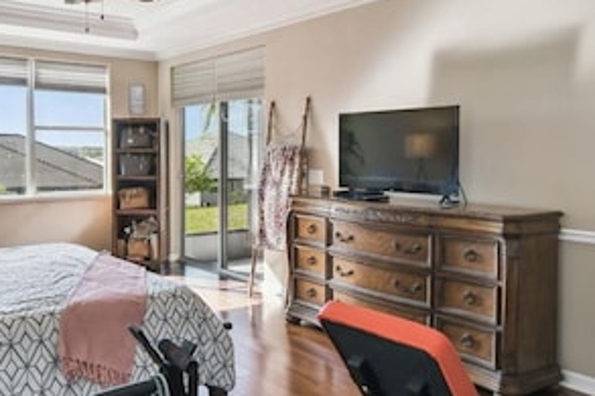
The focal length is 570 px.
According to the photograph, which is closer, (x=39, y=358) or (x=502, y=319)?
(x=39, y=358)

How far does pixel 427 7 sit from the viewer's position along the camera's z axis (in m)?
4.15

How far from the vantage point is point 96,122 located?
6.51 meters

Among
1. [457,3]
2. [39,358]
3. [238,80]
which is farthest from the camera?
[238,80]

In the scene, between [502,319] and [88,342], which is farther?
[502,319]

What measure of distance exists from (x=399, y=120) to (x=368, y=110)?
47 cm

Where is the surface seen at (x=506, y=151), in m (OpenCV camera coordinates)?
(1.31, -0.32, 3.85)

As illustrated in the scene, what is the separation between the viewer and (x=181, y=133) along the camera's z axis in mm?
6704

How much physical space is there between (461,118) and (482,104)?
17 cm

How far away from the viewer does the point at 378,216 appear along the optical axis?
394 centimetres

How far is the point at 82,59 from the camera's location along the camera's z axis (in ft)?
20.5

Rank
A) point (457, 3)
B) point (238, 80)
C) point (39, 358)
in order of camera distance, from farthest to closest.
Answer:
point (238, 80), point (457, 3), point (39, 358)

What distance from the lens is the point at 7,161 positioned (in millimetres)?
5790

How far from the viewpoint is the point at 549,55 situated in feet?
11.8

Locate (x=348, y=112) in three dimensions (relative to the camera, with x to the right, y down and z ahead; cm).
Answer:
(39, -72, 470)

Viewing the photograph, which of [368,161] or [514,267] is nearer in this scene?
[514,267]

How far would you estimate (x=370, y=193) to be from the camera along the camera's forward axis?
434 centimetres

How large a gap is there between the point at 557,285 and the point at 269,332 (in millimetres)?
1983

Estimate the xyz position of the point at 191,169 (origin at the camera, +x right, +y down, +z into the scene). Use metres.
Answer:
(-1.27, -0.35, 6.61)

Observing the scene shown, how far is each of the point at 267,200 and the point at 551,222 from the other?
241 centimetres

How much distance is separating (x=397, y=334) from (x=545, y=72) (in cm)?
285

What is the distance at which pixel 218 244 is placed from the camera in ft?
21.3

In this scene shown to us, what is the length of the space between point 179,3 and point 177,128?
196cm
